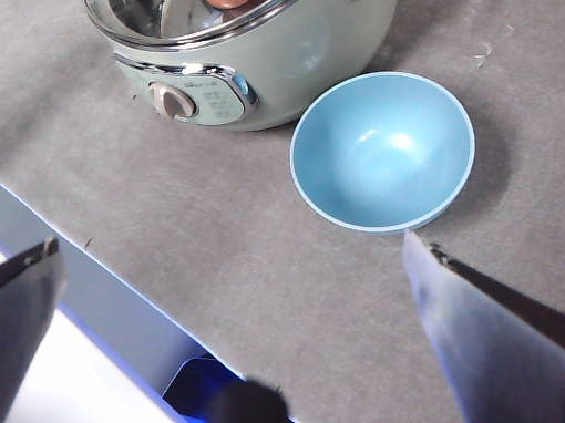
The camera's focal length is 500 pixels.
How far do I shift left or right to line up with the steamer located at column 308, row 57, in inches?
Roughly 1.9 inches to the right for the steamer located at column 308, row 57.

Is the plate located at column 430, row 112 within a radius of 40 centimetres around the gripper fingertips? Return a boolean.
True

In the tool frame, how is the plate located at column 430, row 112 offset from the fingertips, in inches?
Using the gripper's own axes, the move from the fingertips to the plate located at column 430, row 112 is 5.2 inches to the right, 0.9 inches down and 8.5 inches forward.

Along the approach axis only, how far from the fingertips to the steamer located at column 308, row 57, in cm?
Estimated 23.8 centimetres.

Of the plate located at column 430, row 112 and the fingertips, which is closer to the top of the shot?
The plate located at column 430, row 112 is closer to the top edge than the fingertips.

